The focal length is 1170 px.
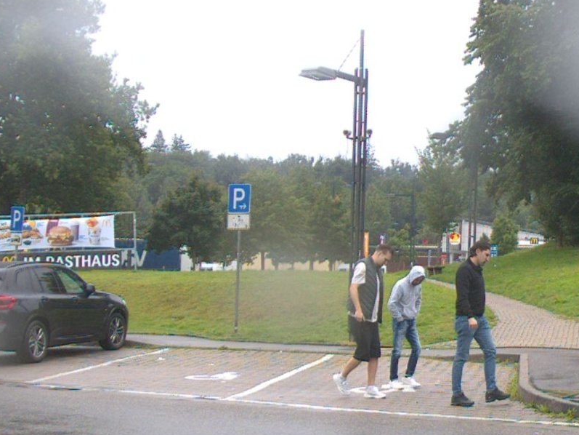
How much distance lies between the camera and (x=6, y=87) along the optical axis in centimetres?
5476

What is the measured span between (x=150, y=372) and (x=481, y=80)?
28038mm

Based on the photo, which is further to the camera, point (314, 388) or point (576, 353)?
point (576, 353)

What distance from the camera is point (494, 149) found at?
1844 inches

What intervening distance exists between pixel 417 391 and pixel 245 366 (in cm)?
467

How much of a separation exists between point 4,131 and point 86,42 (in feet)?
33.4

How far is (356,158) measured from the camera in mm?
23345

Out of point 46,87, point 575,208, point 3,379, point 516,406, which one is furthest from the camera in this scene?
point 46,87

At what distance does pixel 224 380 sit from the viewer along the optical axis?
17.0 metres

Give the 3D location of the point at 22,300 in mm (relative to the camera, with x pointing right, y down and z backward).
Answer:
(-4423, 1338, -20466)

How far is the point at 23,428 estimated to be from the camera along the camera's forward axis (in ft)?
39.2

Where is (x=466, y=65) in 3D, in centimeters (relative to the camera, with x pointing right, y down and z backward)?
(691, -568, -4575)

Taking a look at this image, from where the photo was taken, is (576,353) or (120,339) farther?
(120,339)

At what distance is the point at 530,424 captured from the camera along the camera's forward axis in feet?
37.8

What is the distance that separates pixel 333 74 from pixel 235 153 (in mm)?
4258

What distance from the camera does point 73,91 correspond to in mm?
55449

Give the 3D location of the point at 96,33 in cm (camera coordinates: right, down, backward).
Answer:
(-872, -798, -5593)

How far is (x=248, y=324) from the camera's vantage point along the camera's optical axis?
90.4 feet

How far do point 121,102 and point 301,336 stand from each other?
3394 centimetres

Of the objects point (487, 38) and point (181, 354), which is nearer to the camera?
point (181, 354)

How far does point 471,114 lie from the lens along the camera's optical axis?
4348cm

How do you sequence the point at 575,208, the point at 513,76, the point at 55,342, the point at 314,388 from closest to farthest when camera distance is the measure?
the point at 314,388
the point at 55,342
the point at 513,76
the point at 575,208

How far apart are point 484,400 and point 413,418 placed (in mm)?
1604
